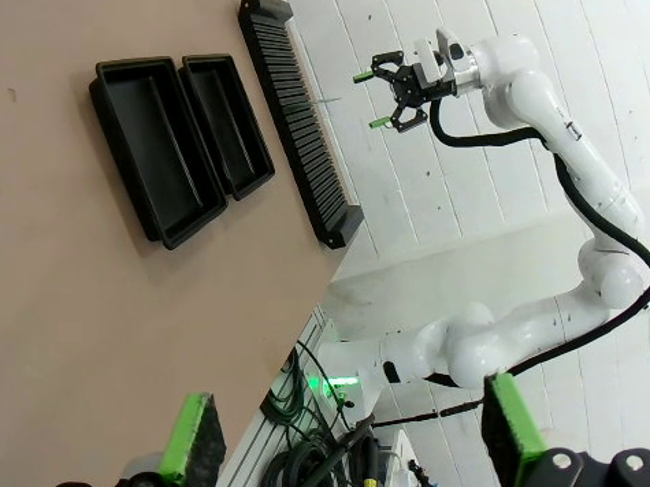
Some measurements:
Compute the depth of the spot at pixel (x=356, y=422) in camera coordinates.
114.2 cm
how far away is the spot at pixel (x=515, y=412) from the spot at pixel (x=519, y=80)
80.6 cm
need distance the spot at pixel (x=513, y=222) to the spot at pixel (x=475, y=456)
139.3 cm
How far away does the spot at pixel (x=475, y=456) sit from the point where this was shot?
251.5 cm
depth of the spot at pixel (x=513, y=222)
199.5 cm
